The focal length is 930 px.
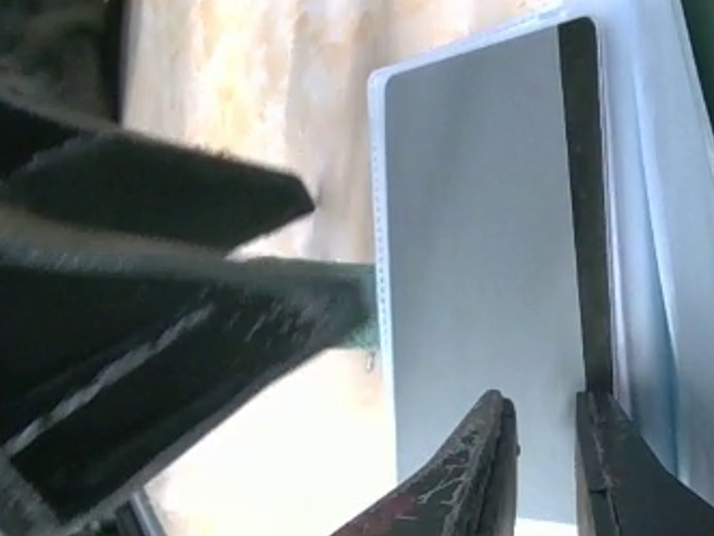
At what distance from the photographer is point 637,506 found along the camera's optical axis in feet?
0.300

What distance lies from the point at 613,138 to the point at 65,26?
0.436 m

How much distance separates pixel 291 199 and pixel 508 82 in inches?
5.36

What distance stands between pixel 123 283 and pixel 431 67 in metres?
0.077

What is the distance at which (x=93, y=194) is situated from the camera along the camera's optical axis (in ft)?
0.924

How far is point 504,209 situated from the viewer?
166mm

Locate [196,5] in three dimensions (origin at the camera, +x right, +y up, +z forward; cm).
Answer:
(-6.6, 11.3, 42.9)

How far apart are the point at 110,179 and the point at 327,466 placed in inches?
4.06

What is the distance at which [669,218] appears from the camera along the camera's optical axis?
0.414 ft

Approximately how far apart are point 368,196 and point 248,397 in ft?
0.233

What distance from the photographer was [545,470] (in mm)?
158

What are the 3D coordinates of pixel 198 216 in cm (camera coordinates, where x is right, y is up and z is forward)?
(-4.4, 1.5, 29.0)

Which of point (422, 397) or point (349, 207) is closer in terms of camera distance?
point (422, 397)

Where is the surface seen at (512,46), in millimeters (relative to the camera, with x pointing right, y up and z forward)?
(28, 40, 166)

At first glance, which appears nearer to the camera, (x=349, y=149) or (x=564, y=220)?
(x=564, y=220)

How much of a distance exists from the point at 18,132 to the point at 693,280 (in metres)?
0.205

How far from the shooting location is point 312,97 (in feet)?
0.990

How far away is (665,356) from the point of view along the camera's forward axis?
0.135 metres

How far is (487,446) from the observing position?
116 mm

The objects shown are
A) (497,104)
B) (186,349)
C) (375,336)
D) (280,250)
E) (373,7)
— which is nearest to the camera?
(497,104)

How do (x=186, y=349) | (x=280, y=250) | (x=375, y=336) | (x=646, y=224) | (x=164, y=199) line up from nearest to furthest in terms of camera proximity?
(x=646, y=224)
(x=186, y=349)
(x=375, y=336)
(x=164, y=199)
(x=280, y=250)

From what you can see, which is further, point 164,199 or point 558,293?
point 164,199

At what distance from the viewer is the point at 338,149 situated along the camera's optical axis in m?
0.283
